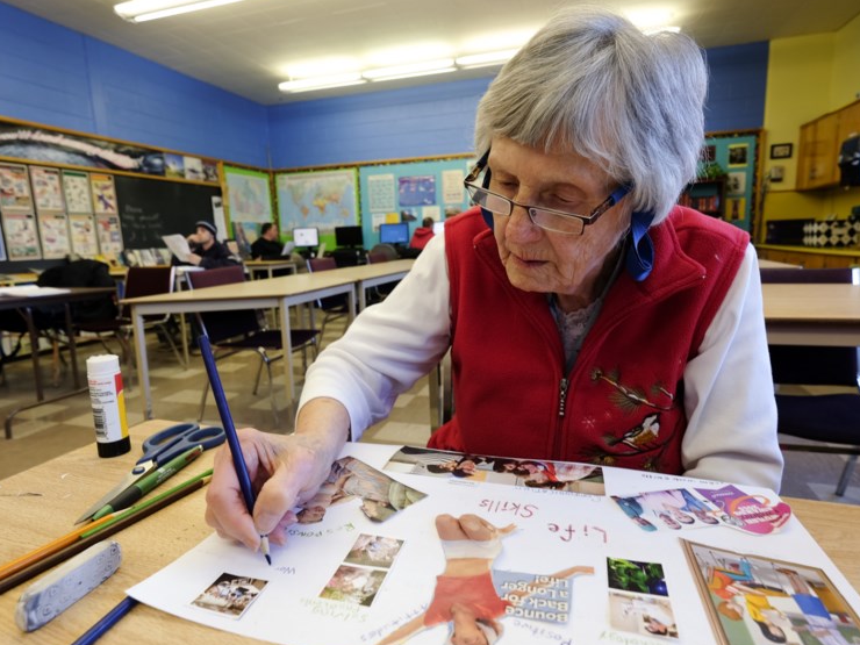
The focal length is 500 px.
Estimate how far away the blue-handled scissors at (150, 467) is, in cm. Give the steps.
Edge pixels: (76, 523), (215, 426)
Real span across the line of sight: about 24.1 cm
Apparent span = sqrt((215 - 76)^2 + (523 - 426)^2) = 169 px
Distance = focal length * real span / apparent span = 500 * 24.1 / 169 = 71.3 cm
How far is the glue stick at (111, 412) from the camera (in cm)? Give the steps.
Edge pixels: (101, 354), (116, 456)
Real span across the line of sight: about 14.9 cm
Apparent span = sqrt((116 - 101)^2 + (456 - 354)^2) = 103 px
Distance = focal length * real span / apparent span = 500 * 14.9 / 103 = 72.3 cm
